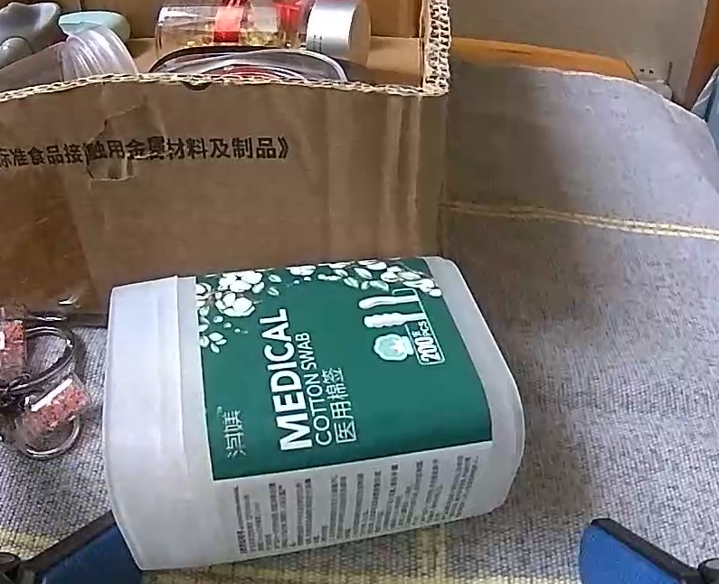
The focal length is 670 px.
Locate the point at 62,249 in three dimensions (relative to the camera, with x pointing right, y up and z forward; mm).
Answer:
(-85, 14, 180)

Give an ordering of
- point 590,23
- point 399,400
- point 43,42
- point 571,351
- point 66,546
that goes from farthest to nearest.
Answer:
point 590,23, point 43,42, point 571,351, point 399,400, point 66,546

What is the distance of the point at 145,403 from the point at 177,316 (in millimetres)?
25

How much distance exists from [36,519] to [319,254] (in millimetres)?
100

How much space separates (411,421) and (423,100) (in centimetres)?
7.2

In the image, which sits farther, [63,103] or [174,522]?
[63,103]

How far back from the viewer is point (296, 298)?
0.485 ft

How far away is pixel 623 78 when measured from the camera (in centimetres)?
37.8

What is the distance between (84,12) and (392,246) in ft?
0.994

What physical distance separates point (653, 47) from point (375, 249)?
1086 mm

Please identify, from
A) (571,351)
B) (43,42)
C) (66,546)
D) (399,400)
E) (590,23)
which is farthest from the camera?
(590,23)

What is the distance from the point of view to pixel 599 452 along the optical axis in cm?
16.8

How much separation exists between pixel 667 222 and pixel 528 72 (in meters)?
0.152

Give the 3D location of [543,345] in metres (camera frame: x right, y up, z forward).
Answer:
(0.056, -0.016, 0.199)

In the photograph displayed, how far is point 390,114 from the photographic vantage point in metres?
0.149

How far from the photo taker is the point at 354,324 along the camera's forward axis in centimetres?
14.2

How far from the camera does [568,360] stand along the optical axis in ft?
0.636

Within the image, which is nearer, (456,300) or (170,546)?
(170,546)

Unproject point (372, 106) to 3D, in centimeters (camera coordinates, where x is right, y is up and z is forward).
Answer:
(0.3, 4.2, 14.9)

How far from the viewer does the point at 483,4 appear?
1.046 metres

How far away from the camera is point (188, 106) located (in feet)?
0.495

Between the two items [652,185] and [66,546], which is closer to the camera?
[66,546]

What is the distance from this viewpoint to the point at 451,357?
136 millimetres
